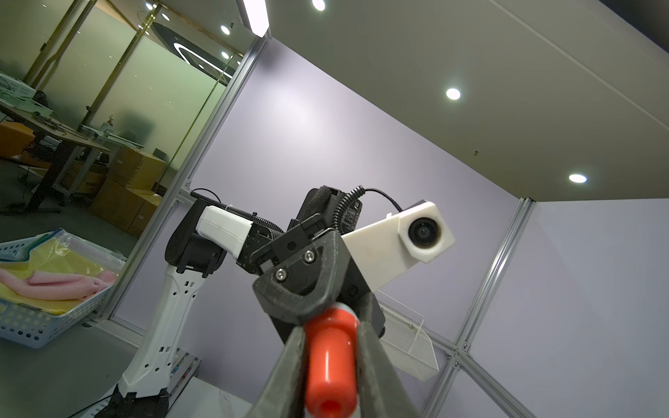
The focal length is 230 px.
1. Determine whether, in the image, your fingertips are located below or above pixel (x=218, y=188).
Below
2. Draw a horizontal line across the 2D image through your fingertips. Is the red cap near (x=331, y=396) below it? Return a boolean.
True
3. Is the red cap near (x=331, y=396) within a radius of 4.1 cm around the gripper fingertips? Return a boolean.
True
